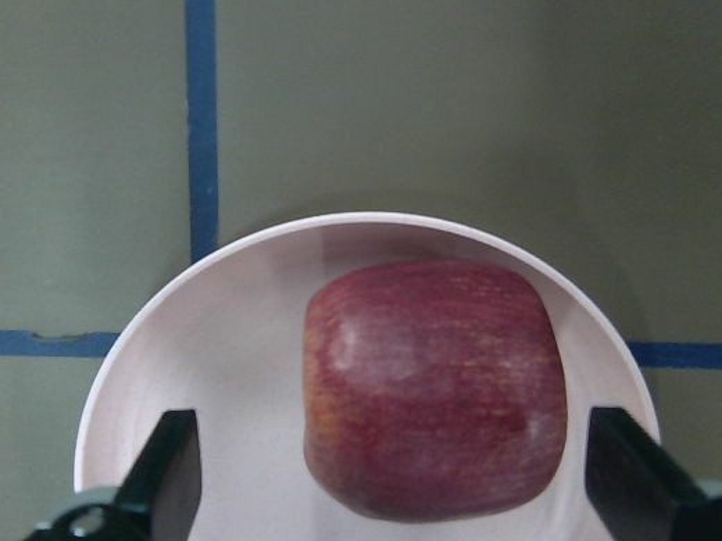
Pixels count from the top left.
Input: How much farther than the point at x=85, y=426 is the point at x=286, y=540 from the camera?
1: 3.5 cm
2: 2.3 cm
Output: 1
Input: How much distance separates the camera from the point at x=167, y=404?
1: 92.4 cm
2: 22.4 cm
3: 35.9 cm
4: 57.6 cm
Output: 2
Input: What's the camera depth reading for the point at x=292, y=96?
1: 21.5 cm
2: 44.0 cm
Output: 1
Input: Let me know the depth of the point at x=664, y=124.
1: 7.0 cm
2: 12.4 cm
3: 21.9 cm
4: 38.9 cm
Output: 3
Input: What's the range from the camera to the point at x=97, y=254?
1: 45.6 cm
2: 32.1 cm
3: 22.6 cm
4: 15.9 cm
Output: 3
